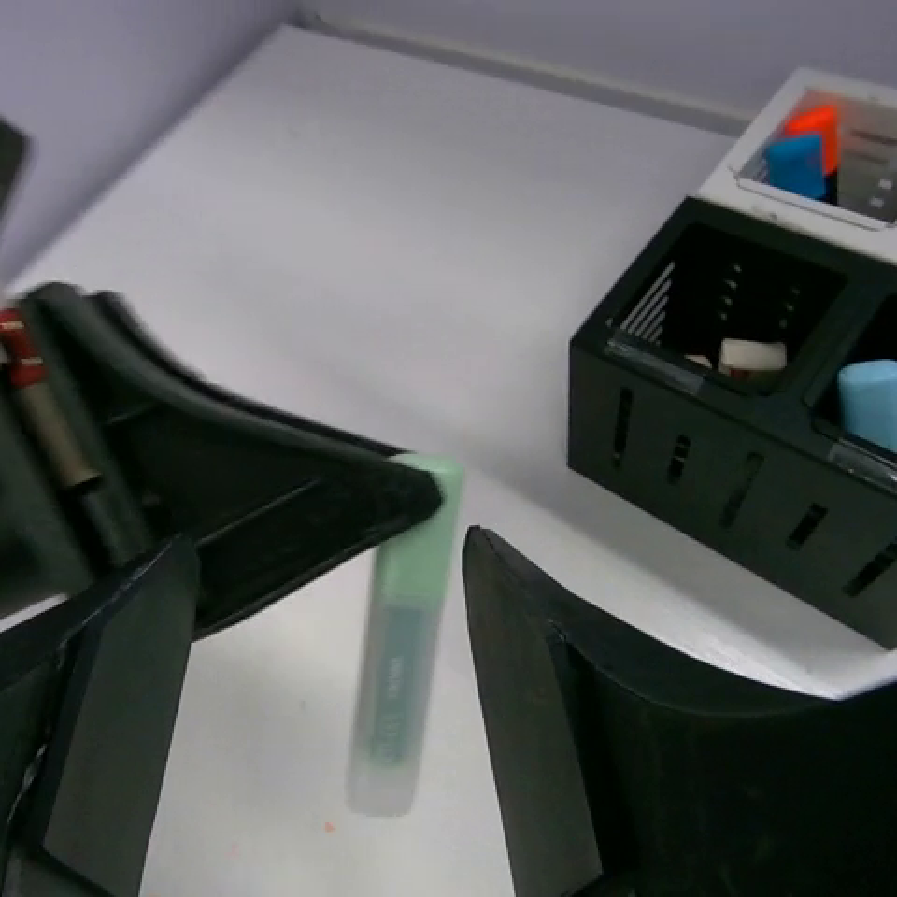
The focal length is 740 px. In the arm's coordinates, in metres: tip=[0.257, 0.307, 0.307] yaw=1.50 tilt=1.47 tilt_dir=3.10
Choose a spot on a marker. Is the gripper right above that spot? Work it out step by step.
Marker: pixel (412, 570)
Going straight down, the gripper lands at: (416, 689)
Gap right in the picture ≈ 0.004 m
Gap up in the picture ≈ 0.028 m
Picture right, in the arm's axes = (cos(yaw), sin(yaw)) = (cos(1.50), sin(1.50)) = (0.071, 0.997)
Picture up, in the arm's axes = (-sin(yaw), cos(yaw)) = (-0.997, 0.071)
Move = gap right × picture right + gap up × picture up = 0.004 × (0.071, 0.997) + 0.028 × (-0.997, 0.071) = (-0.028, 0.006) m
Goal = tip + move = (0.257, 0.307) + (-0.028, 0.006) = (0.229, 0.313) m
Distance to move = √((-0.028)² + 0.006²) = 0.029 m
Lined up (within 0.02 m)? 0.029 ≥ 0.02, so no
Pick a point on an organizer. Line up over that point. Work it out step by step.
Organizer: pixel (748, 466)
Going straight down, the gripper lands at: (416, 689)
Gap right in the picture ≈ 0.140 m
Gap up in the picture ≈ 0.107 m
Picture right, in the arm's axes = (cos(yaw), sin(yaw)) = (cos(1.50), sin(1.50)) = (0.071, 0.997)
Picture up, in the arm's axes = (-sin(yaw), cos(yaw)) = (-0.997, 0.071)
Move = gap right × picture right + gap up × picture up = 0.140 × (0.071, 0.997) + 0.107 × (-0.997, 0.071) = (-0.097, 0.147) m
Goal = tip + move = (0.257, 0.307) + (-0.097, 0.147) = (0.160, 0.454) m
Distance to move = √((-0.097)² + 0.147²) = 0.176 m
Lined up already (within 0.02 m)? 0.176 ≥ 0.02, so no
